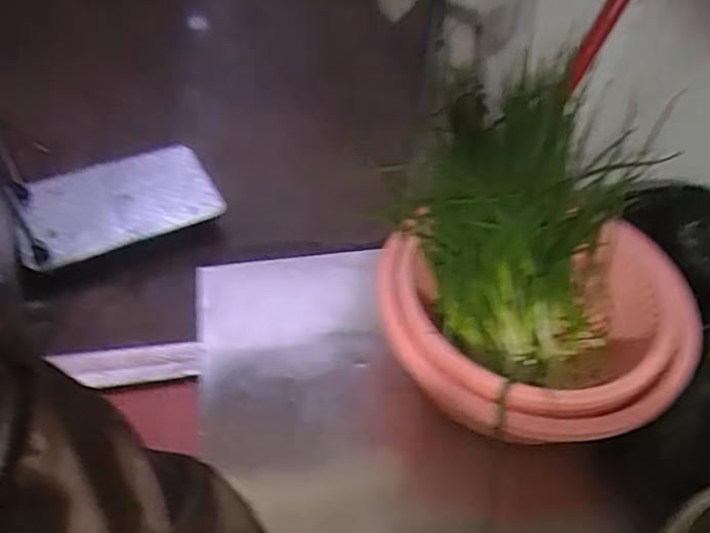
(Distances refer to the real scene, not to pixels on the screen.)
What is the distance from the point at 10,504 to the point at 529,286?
470mm

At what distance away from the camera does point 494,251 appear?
0.602 meters

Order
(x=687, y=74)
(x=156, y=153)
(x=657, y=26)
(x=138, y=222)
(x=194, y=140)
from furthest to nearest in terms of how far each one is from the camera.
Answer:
(x=194, y=140)
(x=156, y=153)
(x=138, y=222)
(x=657, y=26)
(x=687, y=74)

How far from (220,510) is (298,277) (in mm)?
406

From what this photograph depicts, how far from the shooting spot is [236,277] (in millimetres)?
745

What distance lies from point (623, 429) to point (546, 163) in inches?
9.98

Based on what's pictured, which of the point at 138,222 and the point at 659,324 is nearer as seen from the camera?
the point at 659,324

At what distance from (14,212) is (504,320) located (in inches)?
71.07

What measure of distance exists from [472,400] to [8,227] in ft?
6.037

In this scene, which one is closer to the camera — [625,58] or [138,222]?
[625,58]

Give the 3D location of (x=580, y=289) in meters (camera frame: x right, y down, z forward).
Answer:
(0.237, 0.024, 0.637)

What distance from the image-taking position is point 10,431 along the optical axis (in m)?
0.288

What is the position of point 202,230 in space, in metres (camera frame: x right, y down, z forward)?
(-0.527, -0.125, 2.090)

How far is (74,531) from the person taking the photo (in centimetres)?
30.3

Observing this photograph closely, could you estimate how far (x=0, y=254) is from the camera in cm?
190.7

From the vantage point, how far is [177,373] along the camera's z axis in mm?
1597

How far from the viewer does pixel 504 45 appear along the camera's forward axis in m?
0.742

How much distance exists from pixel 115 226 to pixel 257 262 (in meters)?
1.586

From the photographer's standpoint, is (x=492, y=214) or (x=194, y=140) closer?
(x=492, y=214)

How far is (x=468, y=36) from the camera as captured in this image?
0.925 metres

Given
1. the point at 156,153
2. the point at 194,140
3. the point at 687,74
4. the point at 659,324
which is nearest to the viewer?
the point at 659,324

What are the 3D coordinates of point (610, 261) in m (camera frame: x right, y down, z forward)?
(0.259, -0.005, 0.614)

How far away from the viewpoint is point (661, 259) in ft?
1.931
